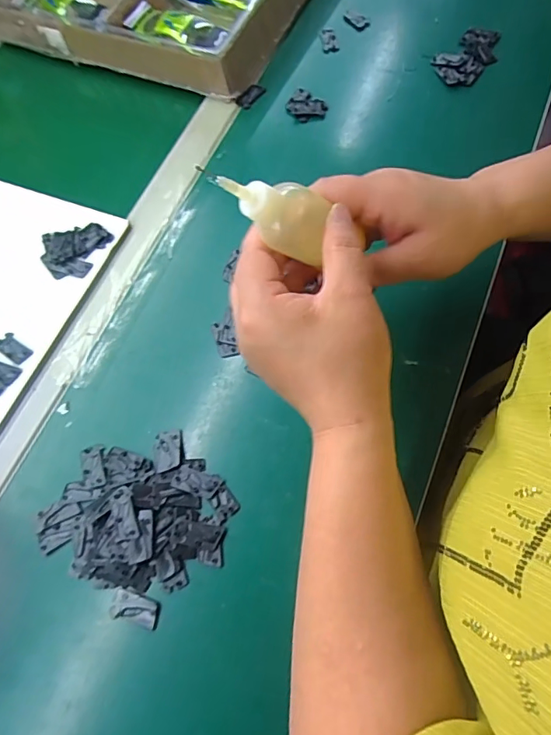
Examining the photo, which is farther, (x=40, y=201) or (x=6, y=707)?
(x=40, y=201)

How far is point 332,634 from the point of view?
0.763 feet

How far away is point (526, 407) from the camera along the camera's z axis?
0.819 ft

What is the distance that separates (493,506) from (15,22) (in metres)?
0.686

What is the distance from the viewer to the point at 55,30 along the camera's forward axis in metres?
0.527

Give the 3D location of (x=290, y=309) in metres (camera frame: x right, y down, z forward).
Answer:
(0.009, -0.031, 0.247)

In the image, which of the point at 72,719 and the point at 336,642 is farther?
the point at 72,719

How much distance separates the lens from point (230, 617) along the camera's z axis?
0.341 meters

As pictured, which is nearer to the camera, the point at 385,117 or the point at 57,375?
the point at 57,375

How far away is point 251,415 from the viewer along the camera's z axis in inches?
15.09

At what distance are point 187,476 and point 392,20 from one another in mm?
535

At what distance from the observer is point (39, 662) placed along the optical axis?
13.87 inches

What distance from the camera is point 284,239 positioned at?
26.9cm

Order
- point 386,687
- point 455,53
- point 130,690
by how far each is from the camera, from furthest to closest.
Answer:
point 455,53 → point 130,690 → point 386,687

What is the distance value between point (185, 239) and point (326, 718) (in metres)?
0.373

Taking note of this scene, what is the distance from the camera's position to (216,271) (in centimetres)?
43.4

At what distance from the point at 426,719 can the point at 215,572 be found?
0.172 metres

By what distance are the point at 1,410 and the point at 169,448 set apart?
0.146 metres

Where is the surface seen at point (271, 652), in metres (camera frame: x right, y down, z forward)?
(0.000, 0.188, 0.329)

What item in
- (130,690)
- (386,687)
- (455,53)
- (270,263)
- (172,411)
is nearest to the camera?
(386,687)

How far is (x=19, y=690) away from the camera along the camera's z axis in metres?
0.351

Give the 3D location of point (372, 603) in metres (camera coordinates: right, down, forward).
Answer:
(0.048, 0.112, 0.230)

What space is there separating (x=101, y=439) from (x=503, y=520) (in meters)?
0.304
